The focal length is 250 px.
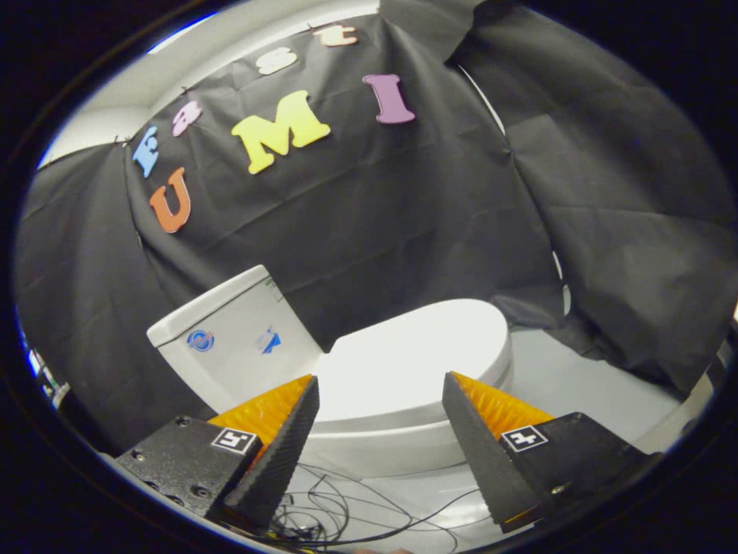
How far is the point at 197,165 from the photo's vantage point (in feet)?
2.89

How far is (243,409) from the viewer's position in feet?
0.31

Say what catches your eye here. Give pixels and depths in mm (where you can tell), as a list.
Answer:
- pale floor (576, 384): 508 mm
- white tank (231, 338): 420 mm
- toilet lid (415, 354)

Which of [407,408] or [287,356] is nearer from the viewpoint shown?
[407,408]

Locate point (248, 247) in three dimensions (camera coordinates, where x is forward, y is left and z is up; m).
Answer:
(1.048, 0.561, 0.158)

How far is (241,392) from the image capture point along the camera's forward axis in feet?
1.22

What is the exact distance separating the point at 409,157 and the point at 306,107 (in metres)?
0.52

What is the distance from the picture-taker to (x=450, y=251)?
1025 mm

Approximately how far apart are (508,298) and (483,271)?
0.20m

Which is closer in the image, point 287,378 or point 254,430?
point 254,430

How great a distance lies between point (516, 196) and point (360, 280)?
788mm

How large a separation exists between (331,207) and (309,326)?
0.69 metres

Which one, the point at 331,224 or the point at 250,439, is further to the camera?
the point at 331,224

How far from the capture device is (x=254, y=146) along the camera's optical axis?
0.85 m

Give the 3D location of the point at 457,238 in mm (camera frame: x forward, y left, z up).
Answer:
(1000, -374, 192)

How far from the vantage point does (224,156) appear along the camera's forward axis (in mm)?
867

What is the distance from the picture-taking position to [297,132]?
827 mm

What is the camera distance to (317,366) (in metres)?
0.62
